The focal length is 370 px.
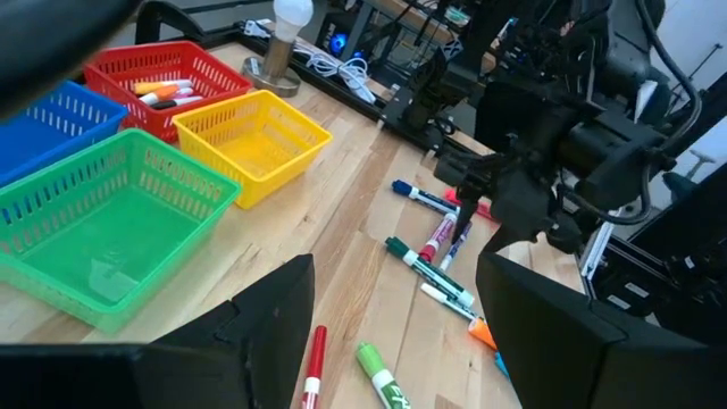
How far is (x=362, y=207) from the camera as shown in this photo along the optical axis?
48.0 cm

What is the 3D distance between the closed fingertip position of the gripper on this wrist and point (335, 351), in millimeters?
236

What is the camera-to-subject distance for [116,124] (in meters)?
0.327

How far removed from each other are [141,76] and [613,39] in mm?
511

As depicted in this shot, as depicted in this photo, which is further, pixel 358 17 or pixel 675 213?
pixel 675 213

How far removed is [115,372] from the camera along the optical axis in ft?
0.117

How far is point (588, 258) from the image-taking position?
0.618m

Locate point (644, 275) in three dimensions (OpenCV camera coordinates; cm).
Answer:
(52.3, 12.6, 68.2)

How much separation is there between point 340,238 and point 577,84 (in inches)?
11.29

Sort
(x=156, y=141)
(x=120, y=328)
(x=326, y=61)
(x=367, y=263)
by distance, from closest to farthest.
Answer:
(x=120, y=328) → (x=156, y=141) → (x=367, y=263) → (x=326, y=61)

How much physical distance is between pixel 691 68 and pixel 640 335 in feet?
15.339

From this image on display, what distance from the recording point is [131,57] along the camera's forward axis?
41.7cm

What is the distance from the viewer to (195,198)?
33.8cm

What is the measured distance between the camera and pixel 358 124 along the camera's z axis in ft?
2.119

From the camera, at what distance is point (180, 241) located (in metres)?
0.325

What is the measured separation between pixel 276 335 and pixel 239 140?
0.431 metres

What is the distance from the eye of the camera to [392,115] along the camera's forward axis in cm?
68.2

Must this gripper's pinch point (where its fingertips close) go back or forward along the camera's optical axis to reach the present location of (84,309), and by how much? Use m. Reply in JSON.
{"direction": "forward", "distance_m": 0.116}

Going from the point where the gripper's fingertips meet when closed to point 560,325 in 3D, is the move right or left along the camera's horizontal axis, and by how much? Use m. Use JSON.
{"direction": "right", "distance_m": 0.027}

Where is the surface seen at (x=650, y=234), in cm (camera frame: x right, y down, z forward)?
(203.7, 18.9, 260.7)

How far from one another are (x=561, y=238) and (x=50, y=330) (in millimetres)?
463

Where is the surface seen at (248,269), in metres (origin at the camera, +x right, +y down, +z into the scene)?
(-0.108, 0.057, 0.338)

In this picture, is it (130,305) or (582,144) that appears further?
(582,144)

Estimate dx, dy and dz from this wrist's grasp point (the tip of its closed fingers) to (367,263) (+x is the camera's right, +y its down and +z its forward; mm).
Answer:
(-8, 42, 302)

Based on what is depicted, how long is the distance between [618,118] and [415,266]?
0.810ft

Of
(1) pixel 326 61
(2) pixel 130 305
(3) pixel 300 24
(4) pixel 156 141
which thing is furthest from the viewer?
(1) pixel 326 61

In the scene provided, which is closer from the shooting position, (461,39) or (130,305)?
(130,305)
